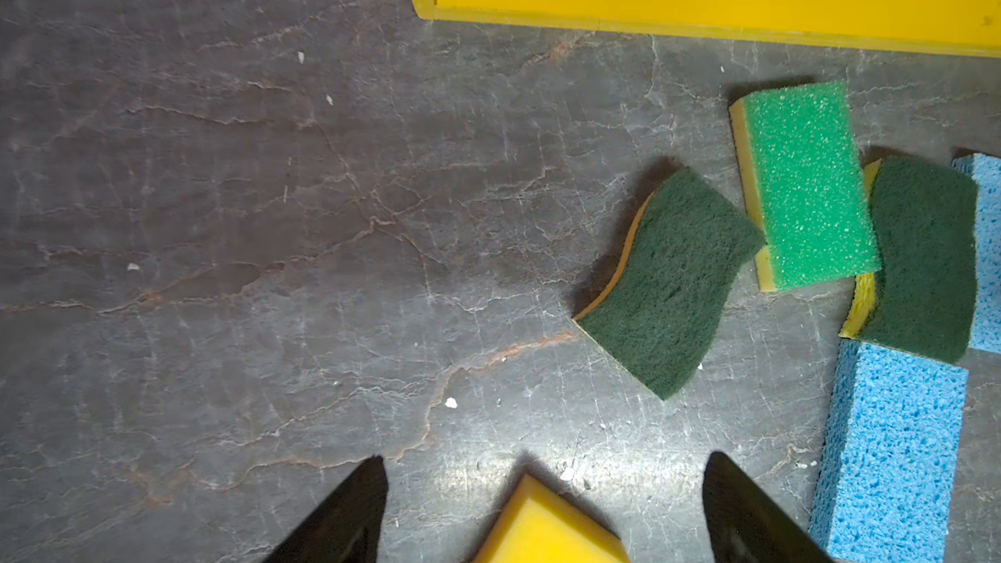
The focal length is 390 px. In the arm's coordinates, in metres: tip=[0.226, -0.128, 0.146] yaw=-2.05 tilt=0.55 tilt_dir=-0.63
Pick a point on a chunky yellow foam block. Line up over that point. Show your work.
Chunky yellow foam block: at (550, 558)
Going straight down, the gripper lands at: (518, 367)
Offset right in the image ≈ 0.015 m
Offset up in the image ≈ -0.085 m
Image right, in the arm's axes = (cos(yaw), sin(yaw)) = (cos(-2.05), sin(-2.05)) = (-0.461, -0.887)
Image up, in the arm's axes = (-sin(yaw), cos(yaw)) = (0.887, -0.461)
Move = offset right * image right + offset up * image up = 0.015 * (-0.461, -0.887) + (-0.085) * (0.887, -0.461) = (-0.082, 0.026) m
New position = tip + move = (0.226, -0.128) + (-0.082, 0.026) = (0.144, -0.102) m
Distance to move = sqrt((-0.082)^2 + 0.026^2) = 0.086 m
Lined up already (within 0.02 m)? 0.086 >= 0.02, so no
